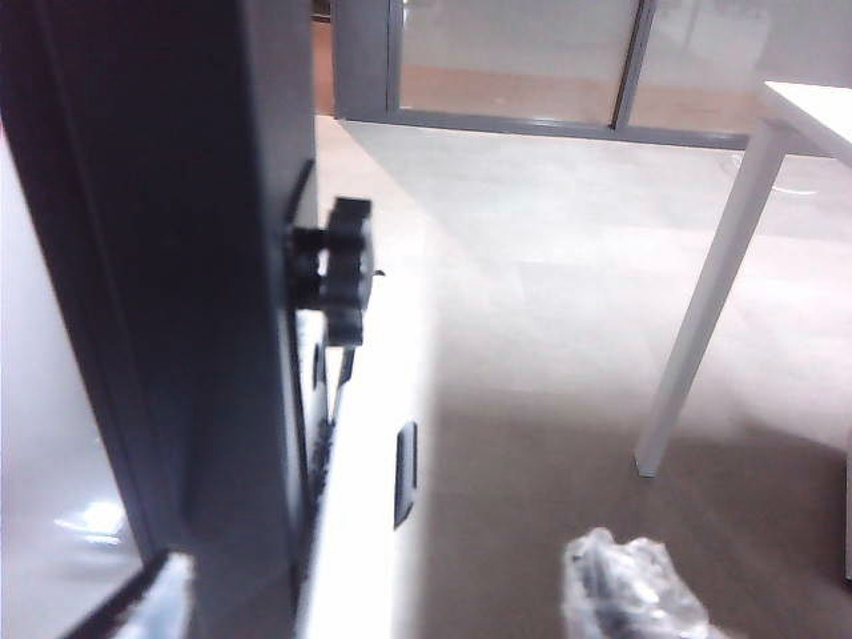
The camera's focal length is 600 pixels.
From the tips of the fingers, how far forward along the approach axis is the dark frame post located at (201, 266) in m? Answer: 0.006
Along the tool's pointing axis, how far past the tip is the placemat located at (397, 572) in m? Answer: no placemat in this image
